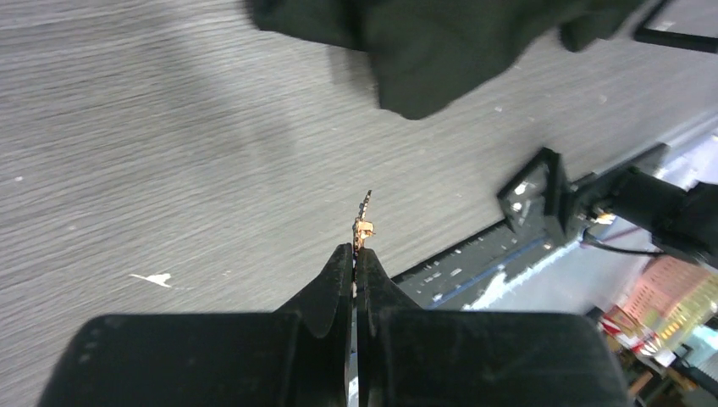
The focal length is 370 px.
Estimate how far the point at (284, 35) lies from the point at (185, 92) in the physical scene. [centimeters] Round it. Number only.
6
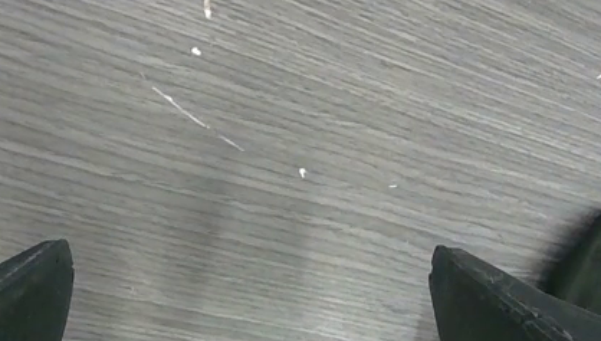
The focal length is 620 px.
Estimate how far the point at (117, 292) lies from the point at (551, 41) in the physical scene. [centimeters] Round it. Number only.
20
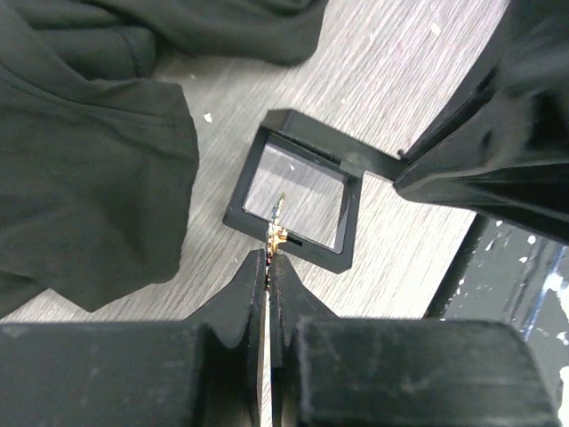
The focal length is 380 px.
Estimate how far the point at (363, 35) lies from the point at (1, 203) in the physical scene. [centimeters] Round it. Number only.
25
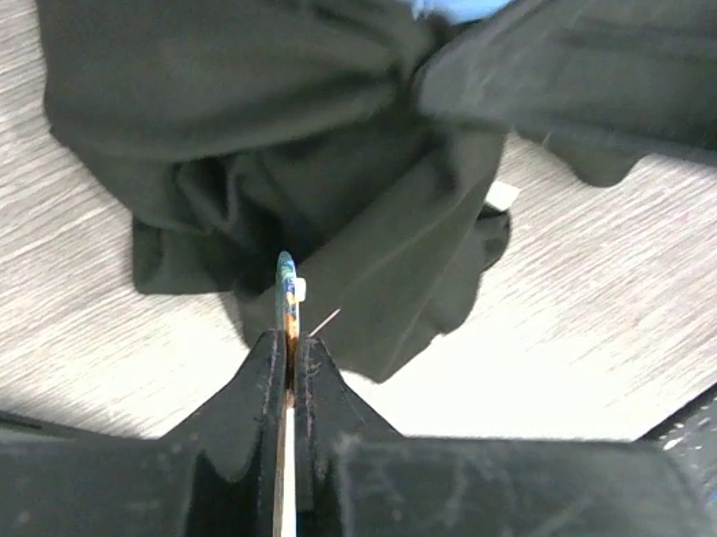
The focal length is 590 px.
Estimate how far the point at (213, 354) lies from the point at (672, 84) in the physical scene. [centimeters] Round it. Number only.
21
